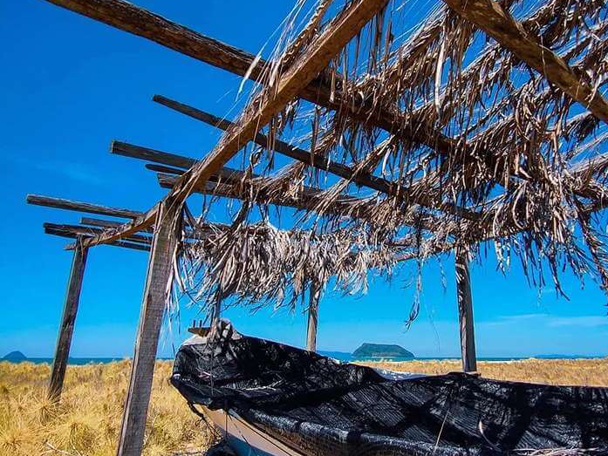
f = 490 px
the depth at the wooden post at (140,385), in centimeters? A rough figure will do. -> Approx. 307 cm
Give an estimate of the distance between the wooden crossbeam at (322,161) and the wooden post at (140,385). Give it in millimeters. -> Approx. 1854 mm
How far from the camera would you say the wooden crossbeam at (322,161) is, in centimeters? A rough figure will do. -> Approx. 340 cm
